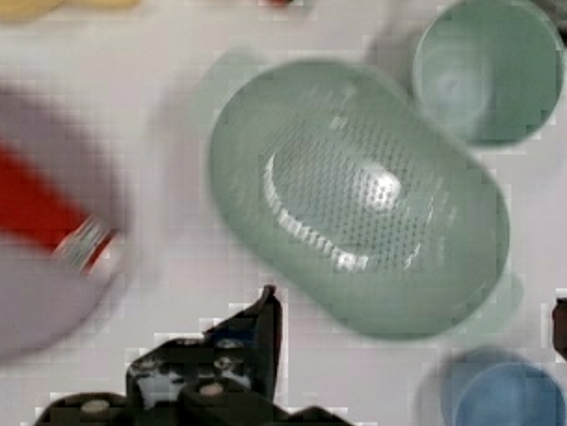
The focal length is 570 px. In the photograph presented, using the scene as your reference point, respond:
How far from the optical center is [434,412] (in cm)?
50.0

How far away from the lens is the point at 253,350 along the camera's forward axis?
119 mm

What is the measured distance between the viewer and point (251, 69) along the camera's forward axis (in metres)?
0.506

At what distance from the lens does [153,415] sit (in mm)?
104

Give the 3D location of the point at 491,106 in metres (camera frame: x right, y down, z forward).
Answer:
(0.175, -0.089, 0.478)

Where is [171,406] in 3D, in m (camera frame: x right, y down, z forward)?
(-0.020, 0.035, 0.106)

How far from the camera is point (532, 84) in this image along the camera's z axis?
1.479 ft

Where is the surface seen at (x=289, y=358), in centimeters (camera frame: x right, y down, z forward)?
(0.5, 12.9, 51.3)

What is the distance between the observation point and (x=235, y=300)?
514 mm

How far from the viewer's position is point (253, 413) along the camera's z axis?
0.310ft

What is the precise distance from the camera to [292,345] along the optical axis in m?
0.512

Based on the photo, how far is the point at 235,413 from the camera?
95 mm
